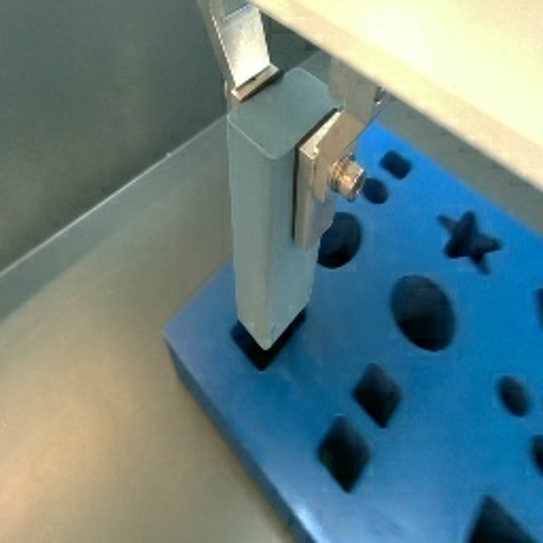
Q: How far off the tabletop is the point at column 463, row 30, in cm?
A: It's 19.6 centimeters up.
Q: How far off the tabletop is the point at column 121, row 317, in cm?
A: It's 0.0 centimeters up.
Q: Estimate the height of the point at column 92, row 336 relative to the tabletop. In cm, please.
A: Its height is 0.0 centimeters.
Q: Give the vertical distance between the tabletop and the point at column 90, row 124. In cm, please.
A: It's 4.9 centimeters up.
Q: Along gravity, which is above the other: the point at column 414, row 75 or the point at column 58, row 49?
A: It's the point at column 414, row 75.
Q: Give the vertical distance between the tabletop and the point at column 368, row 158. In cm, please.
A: Its height is 4.9 centimeters.
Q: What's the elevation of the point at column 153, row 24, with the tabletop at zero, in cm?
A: Its height is 8.3 centimeters.
